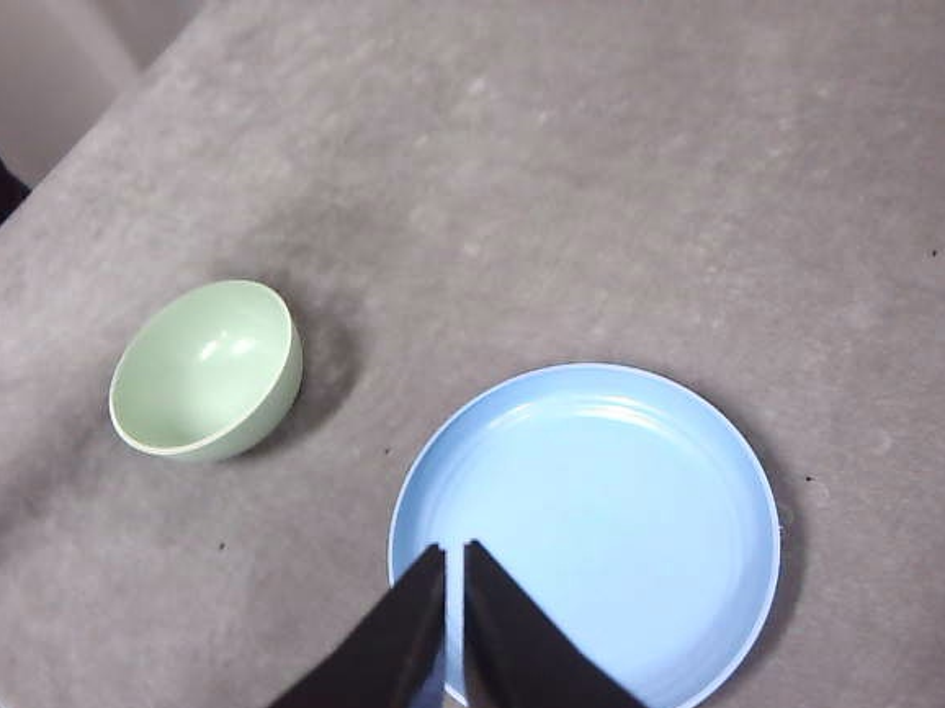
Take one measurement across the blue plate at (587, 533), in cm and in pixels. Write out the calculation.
Real span ≈ 19.8 cm
Edges: (387, 551), (779, 535)
Span in pixels = √((779 − 387)² + (551 − 535)²) = 392 px
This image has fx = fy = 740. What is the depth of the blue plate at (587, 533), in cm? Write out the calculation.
Depth = focal length × real span / span in pixels = 740 × 19.8 / 392 = 37.4 cm
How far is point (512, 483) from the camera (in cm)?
42.4
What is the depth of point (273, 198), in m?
0.643
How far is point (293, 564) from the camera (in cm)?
44.8
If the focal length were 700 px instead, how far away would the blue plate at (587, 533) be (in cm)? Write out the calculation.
Depth = focal length × real span / span in pixels = 700 × 19.8 / 392 = 35.4 cm
